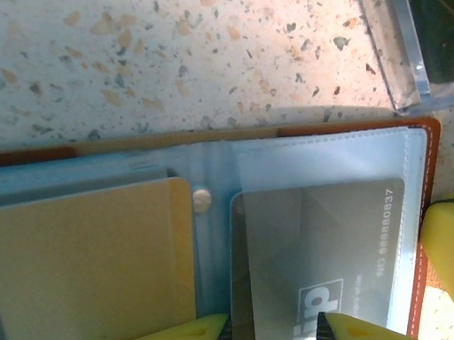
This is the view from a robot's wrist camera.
In this image, is the grey VIP card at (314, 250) less than 1 cm from the tips of the fingers? -> no
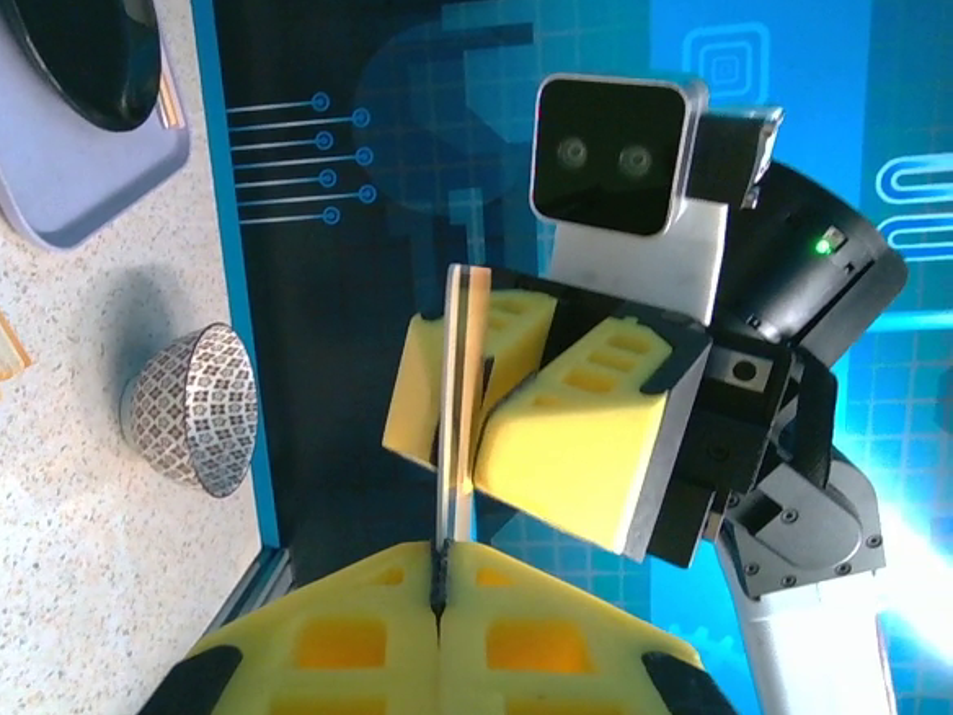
In this image, is the grey tray at (62, 175) less than 20 cm from the tips of the fingers? -> no
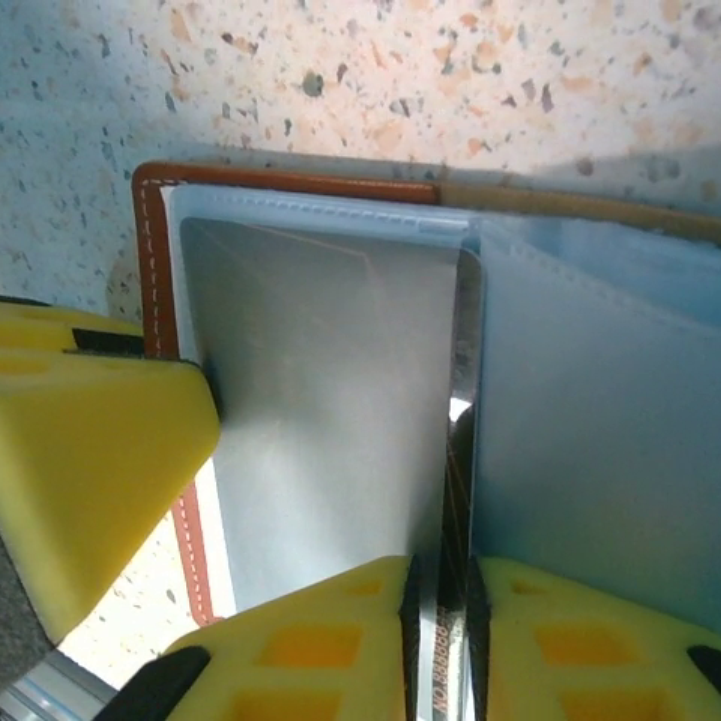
In this image, is the brown leather at (153, 176) less than 20 cm from the tips of the fingers? -> yes
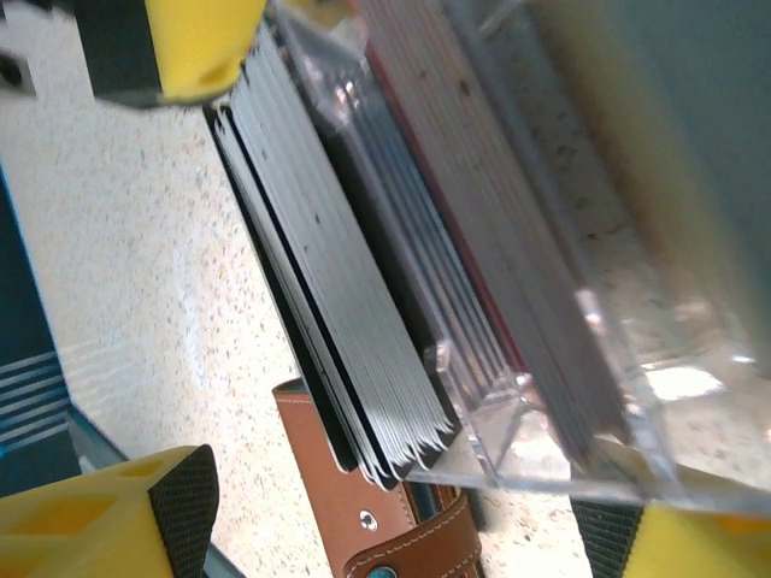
In this image, is the card holder at (381, 530) less than 5.7 cm from the tips of the fingers? -> no
